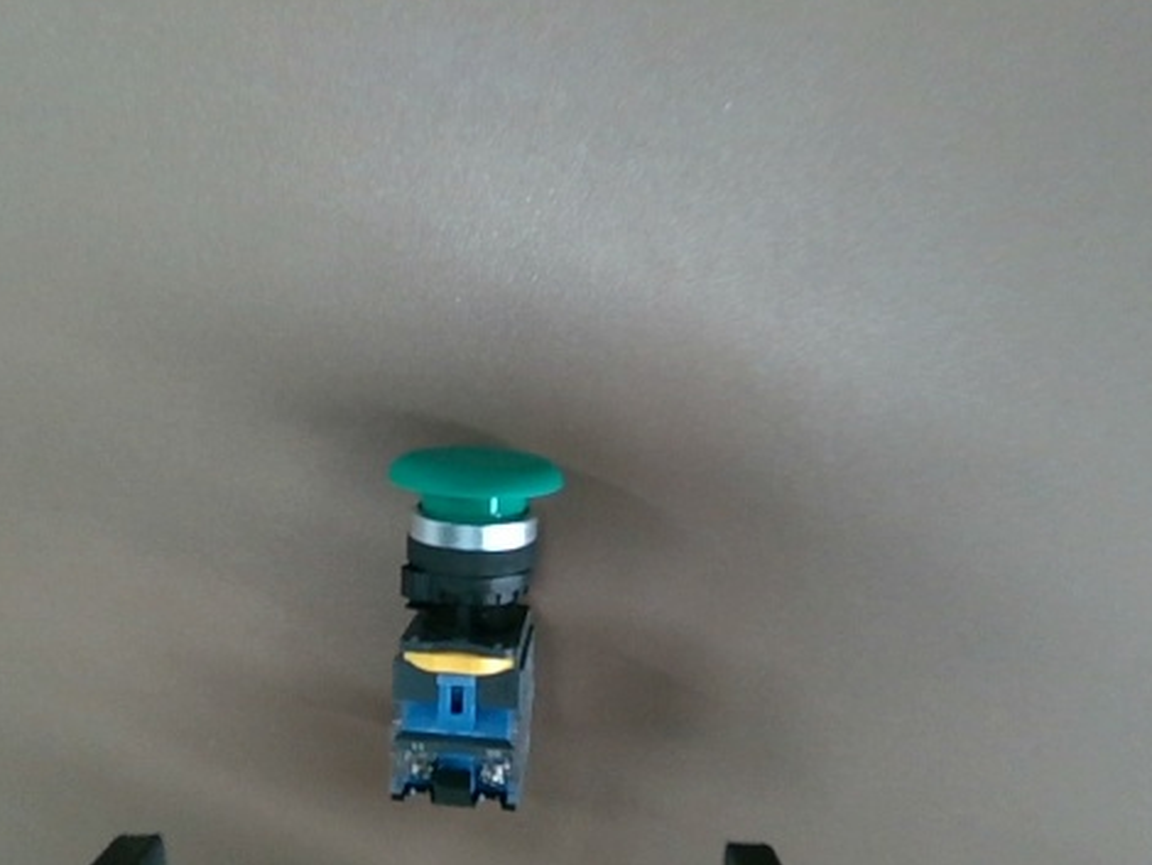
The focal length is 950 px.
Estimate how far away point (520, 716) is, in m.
0.213
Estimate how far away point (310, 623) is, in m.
0.243
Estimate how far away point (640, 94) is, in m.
0.211
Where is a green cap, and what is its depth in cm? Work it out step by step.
Pixel: (474, 486)
Opposite edges: (395, 485), (562, 485)
Span in pixels = 562 - 395 = 167 px
Actual span ≈ 3.6 cm
Distance from the camera = focal length · actual span / span in pixels = 950 · 3.6 / 167 = 20.5 cm
